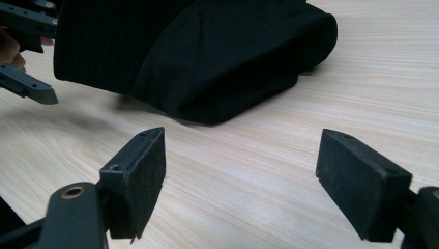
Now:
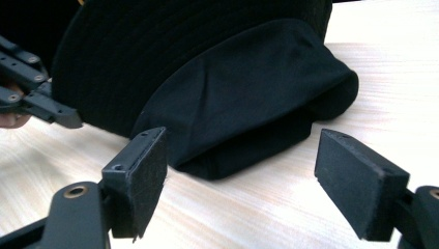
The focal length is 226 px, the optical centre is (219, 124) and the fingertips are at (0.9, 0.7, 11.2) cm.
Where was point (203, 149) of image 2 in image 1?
[203, 87]
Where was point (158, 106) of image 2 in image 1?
[159, 55]
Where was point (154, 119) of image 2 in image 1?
[156, 68]
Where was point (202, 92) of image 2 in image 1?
[198, 36]
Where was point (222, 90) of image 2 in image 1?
[216, 33]
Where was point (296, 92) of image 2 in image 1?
[283, 31]
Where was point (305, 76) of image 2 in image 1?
[290, 18]
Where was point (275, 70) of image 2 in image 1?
[263, 14]
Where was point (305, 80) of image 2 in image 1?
[290, 21]
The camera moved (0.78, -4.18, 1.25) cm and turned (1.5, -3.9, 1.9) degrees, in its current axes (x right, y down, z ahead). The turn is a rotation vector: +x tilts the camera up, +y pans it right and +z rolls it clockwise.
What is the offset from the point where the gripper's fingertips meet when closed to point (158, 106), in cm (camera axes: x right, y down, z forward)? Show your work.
Match in image 1: (159, 55)
Lens distortion: small
With the camera's turn undone = (159, 55) rotated by (-1.5, 3.9, -1.9) degrees = (173, 64)
Shift in y = 64 - 106 = -42 px
Pixels from centre = 64 - 124 = -60 px
Depth = (focal length * move down - pixels from centre * move ahead) / shift = (226 * (-4.18) - (-60) * 1.25) / (-42) = (-944.68 - (-75)) / (-42) = -869.68 / (-42) = 20.7 cm
Right of the camera = (x - centre x) * depth / focal length = (158 - 219) * 20.7 / 226 = -5.6 cm
Down from the camera = (y - centre y) * depth / focal length = (106 - 124) * 20.7 / 226 = -1.6 cm
From the fingertips = (right, down, depth) - fingertips = (-5.6, -1.6, 20.7) - (0.9, 0.7, 11.2) = (-6.5, -2.3, 9.5) cm
Is that point where the fingertips would close? no
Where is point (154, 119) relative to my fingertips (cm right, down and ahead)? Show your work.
Match in image 1: (156, 68)
Lens distortion: small
With the camera's turn undone = (156, 68) rotated by (-1.5, 3.9, -1.9) degrees = (171, 77)
Shift in y = 77 - 119 = -42 px
Pixels from centre = 77 - 124 = -47 px
Depth = (focal length * move down - pixels from centre * move ahead) / shift = (226 * (-4.18) - (-47) * 1.25) / (-42) = (-944.68 - (-58.75)) / (-42) = -885.93 / (-42) = 21.1 cm
Right of the camera = (x - centre x) * depth / focal length = (154 - 219) * 21.1 / 226 = -6.1 cm
Down from the camera = (y - centre y) * depth / focal length = (119 - 124) * 21.1 / 226 = -0.5 cm
From the fingertips = (right, down, depth) - fingertips = (-6.1, -0.5, 21.1) - (0.9, 0.7, 11.2) = (-7.0, -1.2, 9.9) cm
Is that point where the fingertips would close? no
